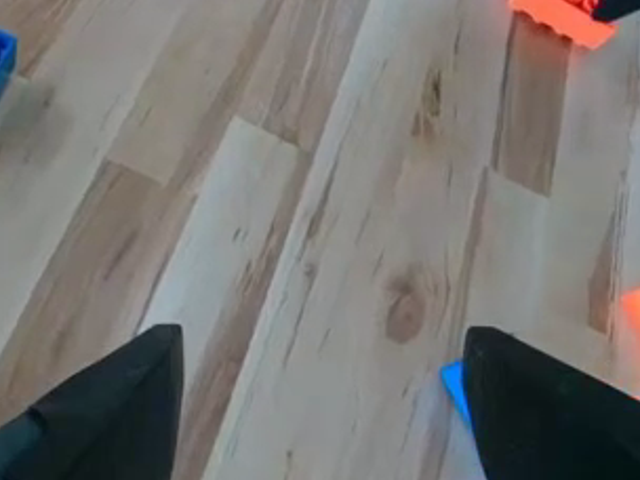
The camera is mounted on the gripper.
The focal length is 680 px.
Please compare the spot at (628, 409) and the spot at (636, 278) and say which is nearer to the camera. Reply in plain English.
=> Going with the spot at (628, 409).
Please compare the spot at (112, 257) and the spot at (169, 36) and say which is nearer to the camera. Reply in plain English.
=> Going with the spot at (112, 257).
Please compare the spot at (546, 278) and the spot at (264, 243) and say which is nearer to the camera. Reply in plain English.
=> Going with the spot at (264, 243).
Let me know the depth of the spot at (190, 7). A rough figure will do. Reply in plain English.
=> The spot at (190, 7) sits about 0.34 metres away.
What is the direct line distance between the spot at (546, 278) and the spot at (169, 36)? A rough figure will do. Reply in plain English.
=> 0.22 metres or so.
